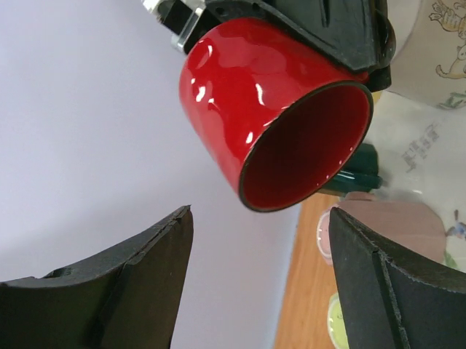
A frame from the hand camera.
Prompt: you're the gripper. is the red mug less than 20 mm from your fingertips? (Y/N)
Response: N.

